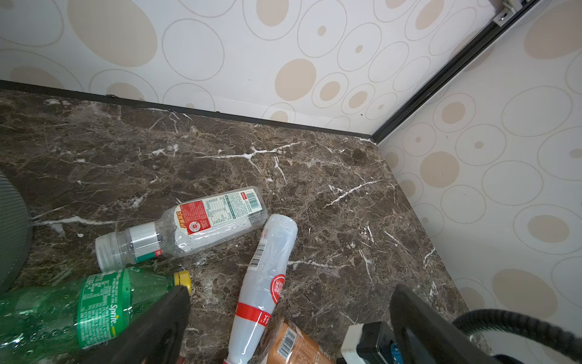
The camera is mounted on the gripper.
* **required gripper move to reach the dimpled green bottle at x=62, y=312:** Left 19.7 cm, down 8.7 cm, forward 4.8 cm
